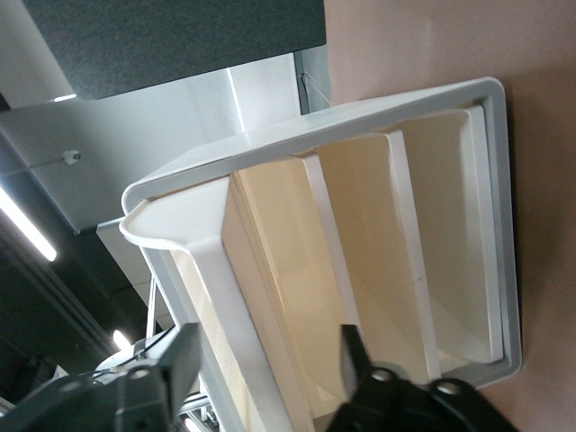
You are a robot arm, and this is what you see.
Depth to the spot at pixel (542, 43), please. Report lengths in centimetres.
about 22.7 cm
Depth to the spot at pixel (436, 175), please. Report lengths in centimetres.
about 32.2 cm
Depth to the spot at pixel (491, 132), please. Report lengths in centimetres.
about 26.8 cm
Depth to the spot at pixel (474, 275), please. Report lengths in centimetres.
about 33.5 cm
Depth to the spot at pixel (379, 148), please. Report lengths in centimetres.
about 28.8 cm
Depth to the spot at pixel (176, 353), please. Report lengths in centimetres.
about 12.8 cm
